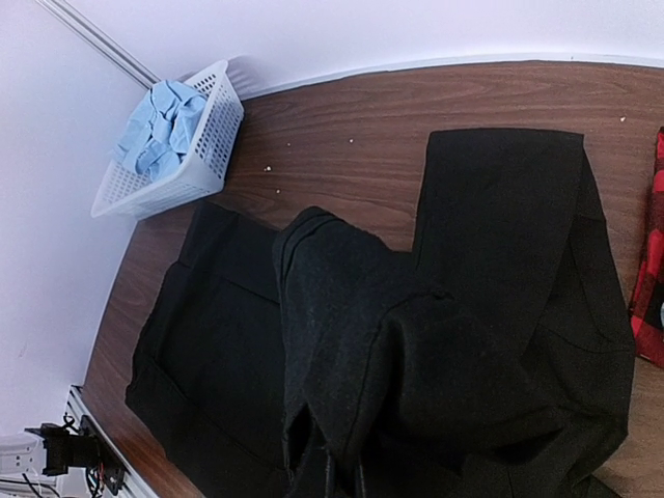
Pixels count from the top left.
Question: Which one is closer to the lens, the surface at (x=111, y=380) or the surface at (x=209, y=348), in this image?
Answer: The surface at (x=209, y=348) is closer.

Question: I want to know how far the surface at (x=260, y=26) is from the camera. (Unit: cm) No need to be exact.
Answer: Looks like 49 centimetres.

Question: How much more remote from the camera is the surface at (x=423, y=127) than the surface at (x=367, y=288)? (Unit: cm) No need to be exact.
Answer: 31 centimetres farther.

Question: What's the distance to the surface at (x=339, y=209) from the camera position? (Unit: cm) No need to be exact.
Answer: It's 42 centimetres away.

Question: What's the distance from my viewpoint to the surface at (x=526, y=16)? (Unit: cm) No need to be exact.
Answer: Around 33 centimetres.

